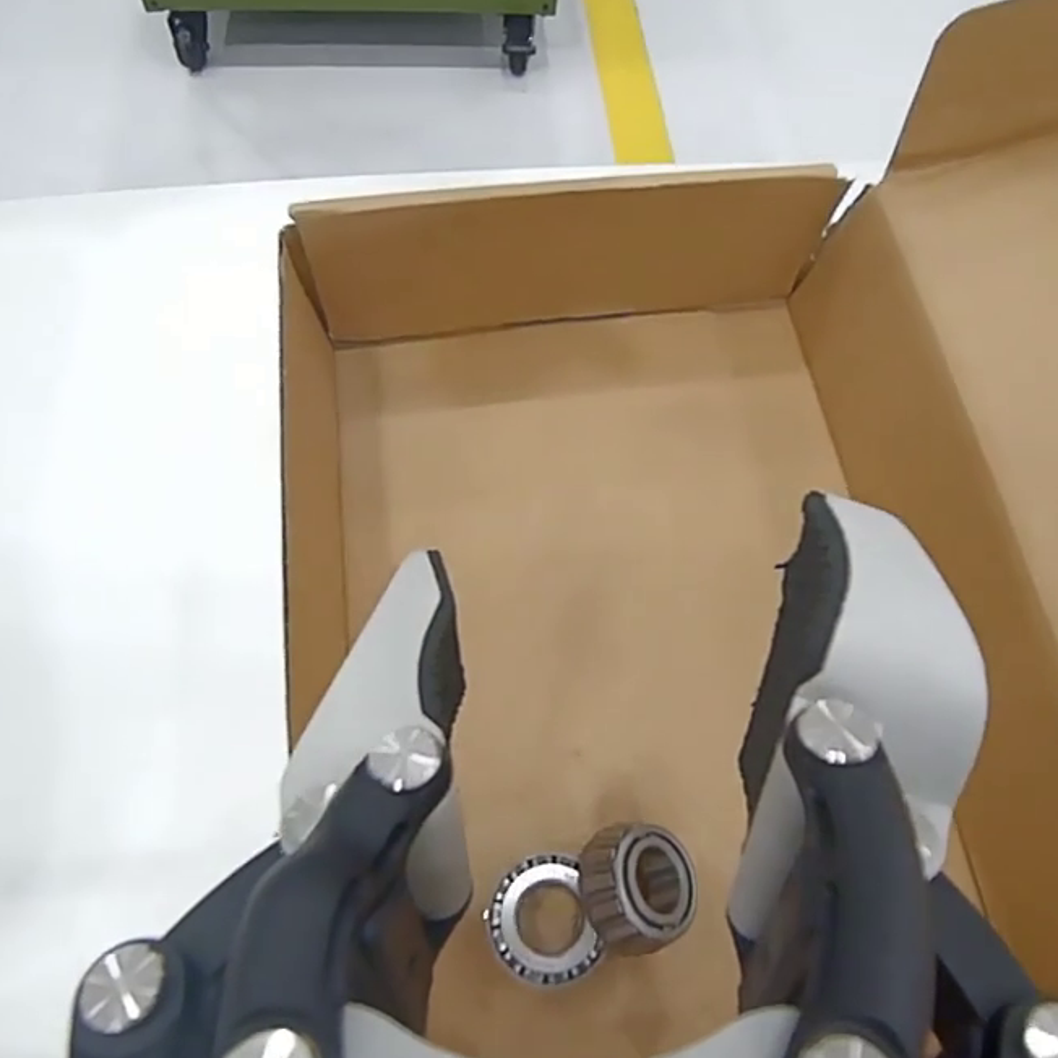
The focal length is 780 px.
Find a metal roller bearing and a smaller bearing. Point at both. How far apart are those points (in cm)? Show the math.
Metal roller bearing: pixel (638, 873), depth ≈ 22.5 cm
Smaller bearing: pixel (536, 873), depth ≈ 23.4 cm
Difference across the image ≈ 3.1 cm
Depth difference = 23.4 - 22.5 = 0.9 cm
Distance = √(difference across the image² + depth difference²) = √(3.1² + 0.9²) = 3.2 cm
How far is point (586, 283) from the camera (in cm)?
31.4
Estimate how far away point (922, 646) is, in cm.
9.3
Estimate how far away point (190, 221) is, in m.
0.35
